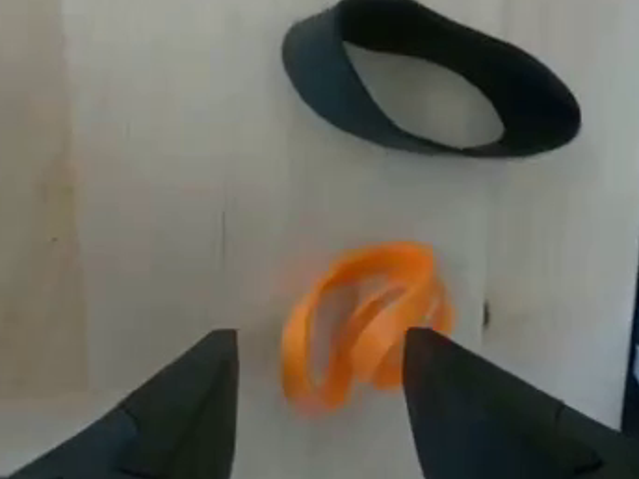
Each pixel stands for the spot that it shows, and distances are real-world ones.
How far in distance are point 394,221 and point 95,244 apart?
60 millimetres

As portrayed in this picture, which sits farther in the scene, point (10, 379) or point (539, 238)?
point (539, 238)

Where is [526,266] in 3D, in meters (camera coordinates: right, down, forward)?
(0.048, 0.006, 0.145)

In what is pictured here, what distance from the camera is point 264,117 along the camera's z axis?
0.357 ft

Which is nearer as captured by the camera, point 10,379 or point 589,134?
point 10,379

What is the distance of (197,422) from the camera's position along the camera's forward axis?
0.069 m

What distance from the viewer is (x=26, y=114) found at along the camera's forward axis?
90 millimetres

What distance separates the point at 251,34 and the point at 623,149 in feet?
0.326

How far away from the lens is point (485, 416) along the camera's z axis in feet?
0.249

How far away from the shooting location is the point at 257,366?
4.57 inches

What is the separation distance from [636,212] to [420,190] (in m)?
0.068

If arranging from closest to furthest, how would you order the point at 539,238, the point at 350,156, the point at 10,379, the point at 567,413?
the point at 567,413 < the point at 10,379 < the point at 350,156 < the point at 539,238

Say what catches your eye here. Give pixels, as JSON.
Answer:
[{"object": "crumpled orange band", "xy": [359, 323]}]

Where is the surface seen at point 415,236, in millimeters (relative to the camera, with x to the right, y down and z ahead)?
(20, -1, 129)

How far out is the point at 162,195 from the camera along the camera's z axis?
0.102m

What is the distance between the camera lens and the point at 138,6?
0.314ft

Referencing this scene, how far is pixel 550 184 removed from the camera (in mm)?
144

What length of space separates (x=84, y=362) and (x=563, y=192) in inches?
4.44
